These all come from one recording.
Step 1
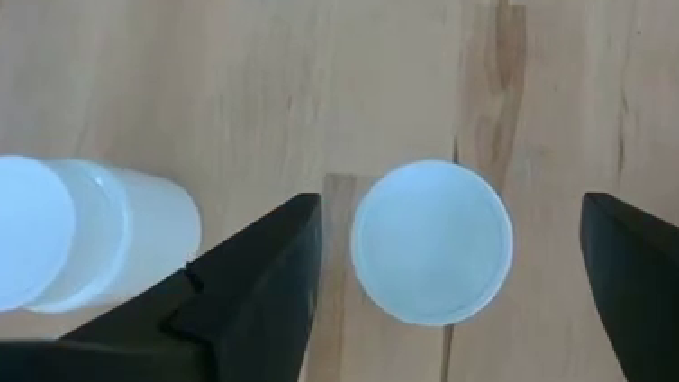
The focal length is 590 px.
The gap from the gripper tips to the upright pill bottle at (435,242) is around 2.0 centimetres.
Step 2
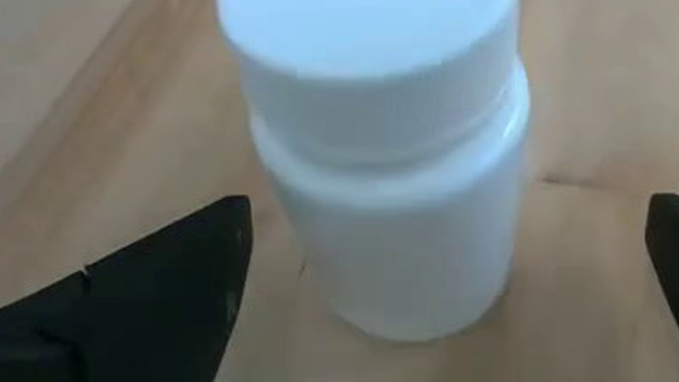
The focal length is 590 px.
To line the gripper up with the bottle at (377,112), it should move 1.4 centimetres to the left and 3.5 centimetres up.
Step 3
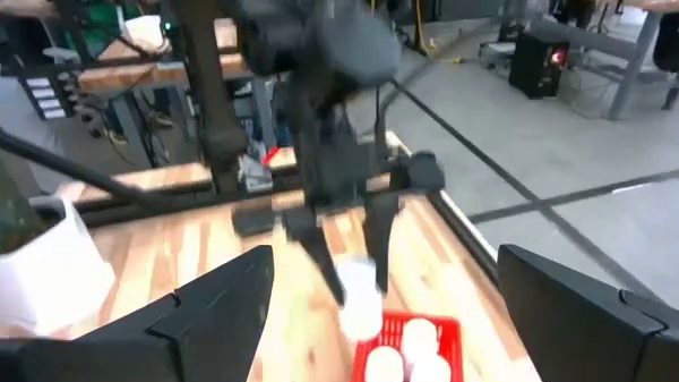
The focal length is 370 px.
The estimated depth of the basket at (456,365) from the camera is 39.0 centimetres.
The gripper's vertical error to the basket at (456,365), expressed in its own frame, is 24.5 centimetres down.
